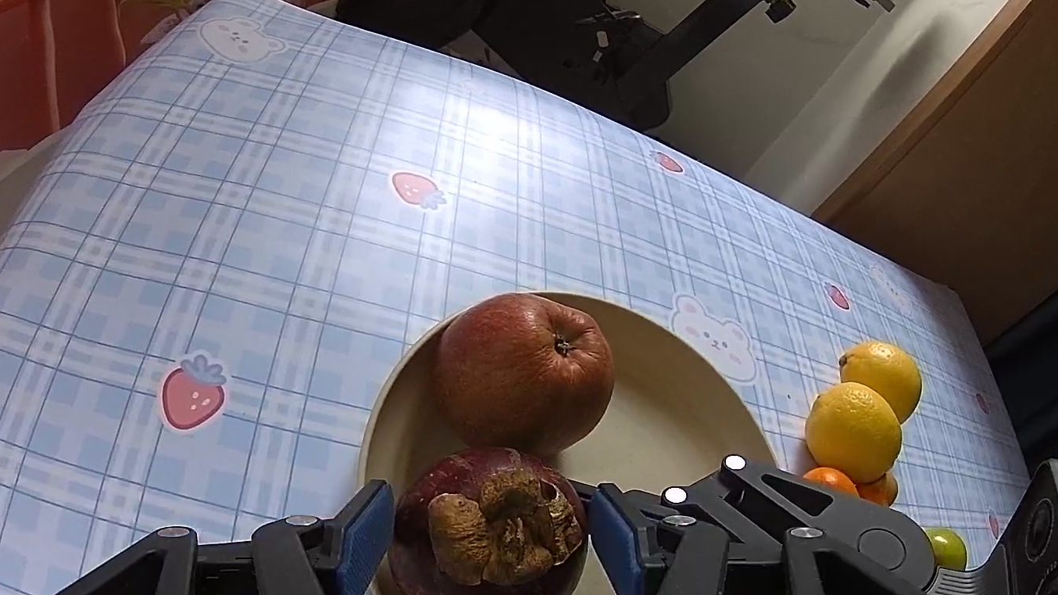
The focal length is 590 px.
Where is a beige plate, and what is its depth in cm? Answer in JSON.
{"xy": [675, 406], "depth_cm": 26.7}
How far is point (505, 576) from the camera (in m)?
0.130
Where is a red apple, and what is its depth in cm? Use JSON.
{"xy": [527, 374], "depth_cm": 18.4}
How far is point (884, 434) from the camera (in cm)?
27.1
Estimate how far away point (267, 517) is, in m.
0.182
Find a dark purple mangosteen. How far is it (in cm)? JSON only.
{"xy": [487, 546], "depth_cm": 13.0}
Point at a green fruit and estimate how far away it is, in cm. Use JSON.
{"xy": [948, 546], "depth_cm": 26.1}
